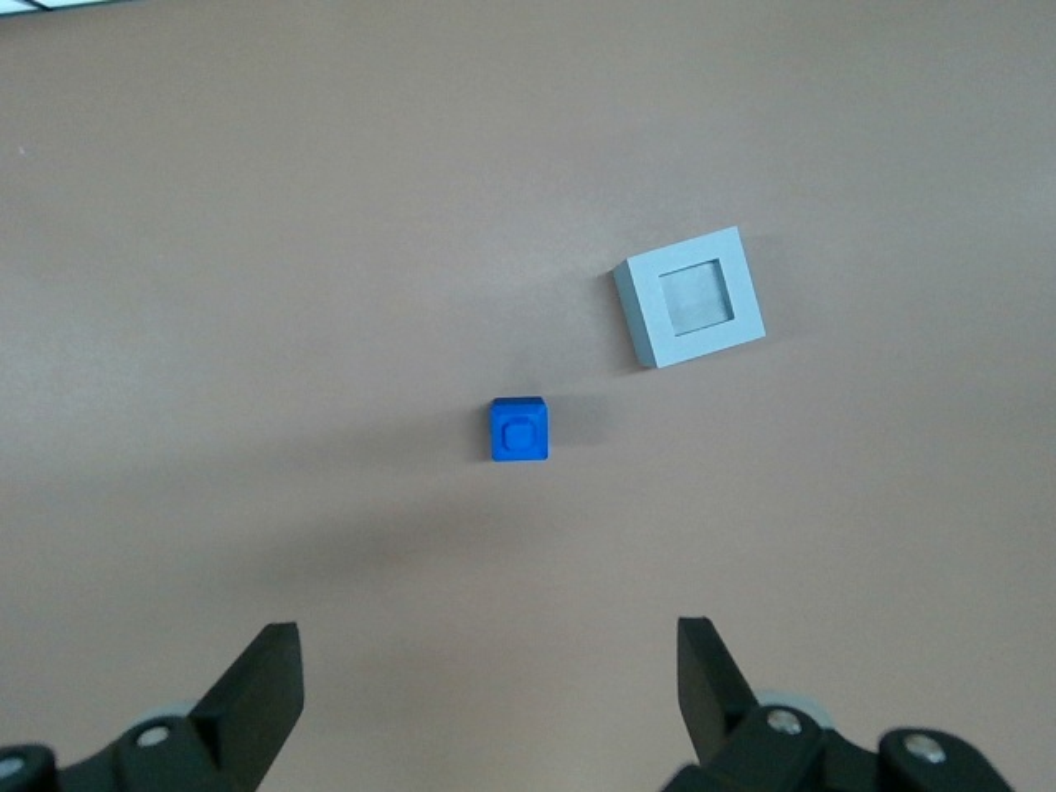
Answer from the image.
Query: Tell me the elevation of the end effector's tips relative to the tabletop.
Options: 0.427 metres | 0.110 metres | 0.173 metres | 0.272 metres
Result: 0.427 metres
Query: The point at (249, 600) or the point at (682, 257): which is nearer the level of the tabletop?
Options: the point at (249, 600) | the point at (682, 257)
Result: the point at (249, 600)
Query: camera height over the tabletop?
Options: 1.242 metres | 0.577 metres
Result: 0.577 metres
